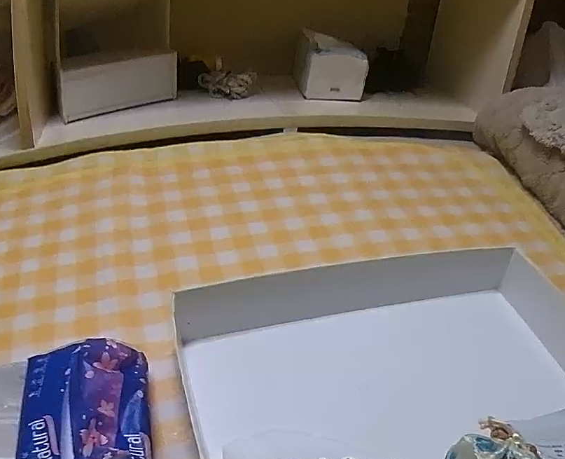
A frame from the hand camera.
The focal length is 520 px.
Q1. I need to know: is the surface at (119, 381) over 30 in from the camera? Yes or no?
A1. No.

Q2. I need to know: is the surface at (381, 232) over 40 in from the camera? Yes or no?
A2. No.

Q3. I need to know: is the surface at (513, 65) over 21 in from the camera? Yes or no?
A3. Yes.

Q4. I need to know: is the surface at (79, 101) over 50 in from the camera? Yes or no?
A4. No.

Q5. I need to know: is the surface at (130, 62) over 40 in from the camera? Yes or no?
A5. No.

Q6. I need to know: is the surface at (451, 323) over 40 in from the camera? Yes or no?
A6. No.

